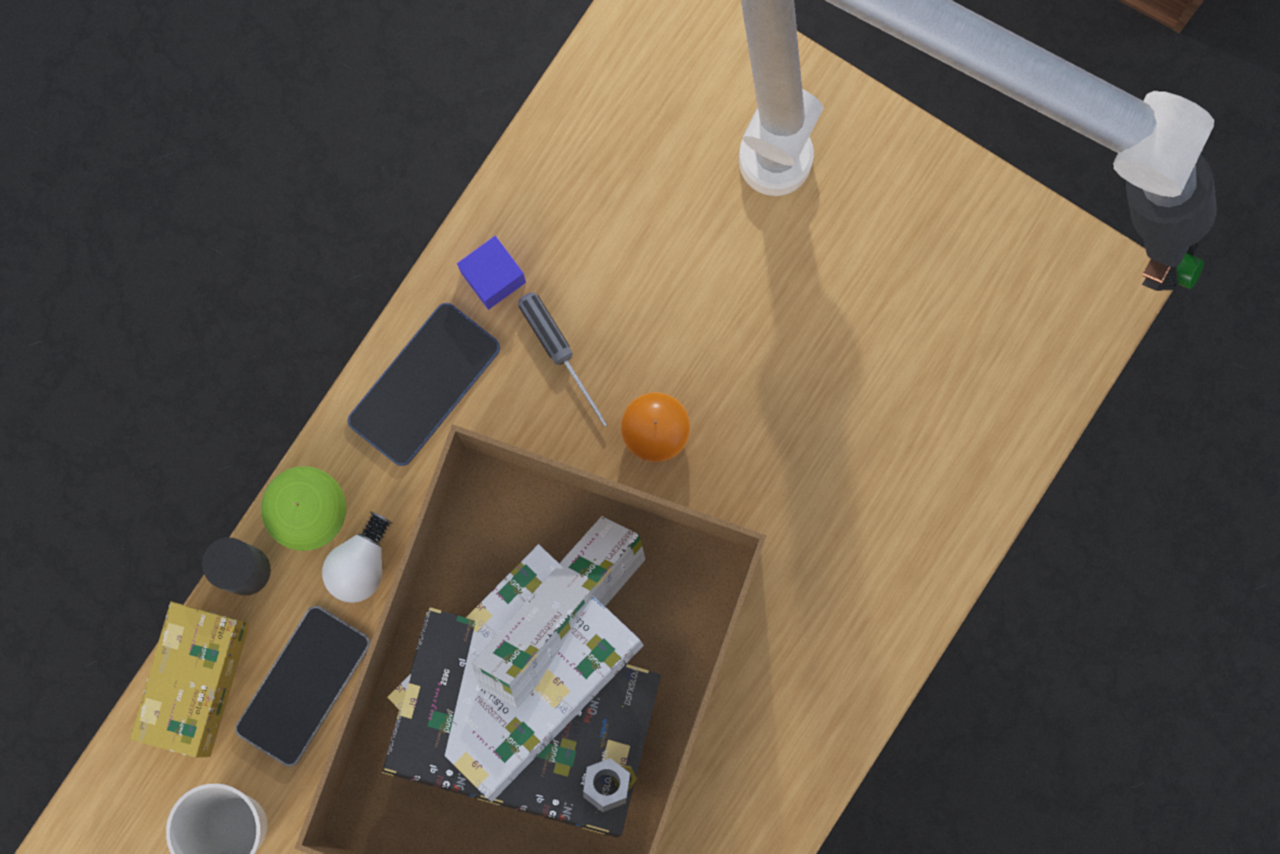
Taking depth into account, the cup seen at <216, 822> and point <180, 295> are 0.91 metres apart.
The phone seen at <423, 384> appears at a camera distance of 2.16 metres.
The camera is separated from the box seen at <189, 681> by 2.06 metres.
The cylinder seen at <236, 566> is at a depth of 2.05 metres.
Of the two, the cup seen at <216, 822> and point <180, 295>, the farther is point <180, 295>.
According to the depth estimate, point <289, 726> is 2.11 metres from the camera.
